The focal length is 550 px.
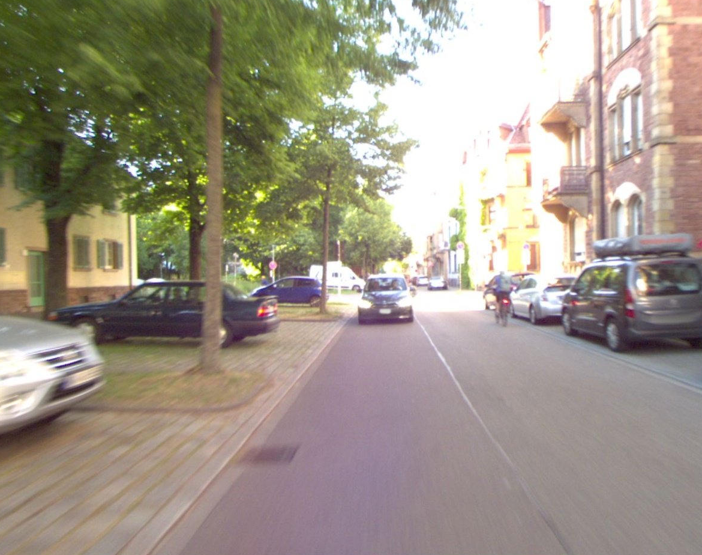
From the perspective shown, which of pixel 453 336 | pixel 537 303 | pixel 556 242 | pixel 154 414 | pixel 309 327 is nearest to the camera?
pixel 154 414

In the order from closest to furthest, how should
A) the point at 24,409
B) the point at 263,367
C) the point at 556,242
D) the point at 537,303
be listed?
the point at 24,409 < the point at 263,367 < the point at 537,303 < the point at 556,242

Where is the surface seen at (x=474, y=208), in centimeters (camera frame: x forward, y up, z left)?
(4787, 605, -1119)

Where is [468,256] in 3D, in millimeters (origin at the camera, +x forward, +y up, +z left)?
(50692, 1893, -11308)

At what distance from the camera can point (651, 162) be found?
16099 mm

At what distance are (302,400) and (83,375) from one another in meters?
3.02

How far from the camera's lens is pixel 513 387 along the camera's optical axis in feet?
25.8

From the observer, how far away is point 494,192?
44.8m

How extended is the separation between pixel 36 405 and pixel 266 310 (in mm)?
7434

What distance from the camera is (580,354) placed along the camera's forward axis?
11.0 meters

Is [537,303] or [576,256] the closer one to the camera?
[537,303]

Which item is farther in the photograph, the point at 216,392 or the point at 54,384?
the point at 216,392

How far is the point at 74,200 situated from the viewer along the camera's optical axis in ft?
44.3

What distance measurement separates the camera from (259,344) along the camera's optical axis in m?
13.2

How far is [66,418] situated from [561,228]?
899 inches

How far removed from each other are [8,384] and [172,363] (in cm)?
610

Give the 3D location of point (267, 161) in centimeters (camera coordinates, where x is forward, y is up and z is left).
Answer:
(1328, 276, 192)

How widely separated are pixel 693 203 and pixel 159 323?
14860mm

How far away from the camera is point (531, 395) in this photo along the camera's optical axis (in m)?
7.34

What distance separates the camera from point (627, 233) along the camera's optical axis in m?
17.9

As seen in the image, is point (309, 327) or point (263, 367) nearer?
point (263, 367)

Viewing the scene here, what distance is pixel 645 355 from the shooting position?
10.4 m

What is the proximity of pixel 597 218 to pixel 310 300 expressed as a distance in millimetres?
13711
